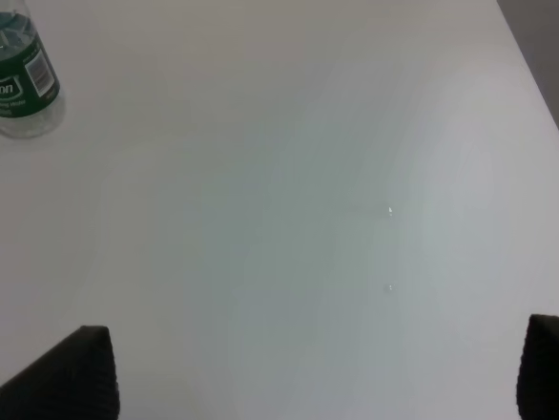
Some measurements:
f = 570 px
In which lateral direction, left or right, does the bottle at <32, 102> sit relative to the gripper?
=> left
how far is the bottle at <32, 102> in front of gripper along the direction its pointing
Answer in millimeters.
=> 344 mm
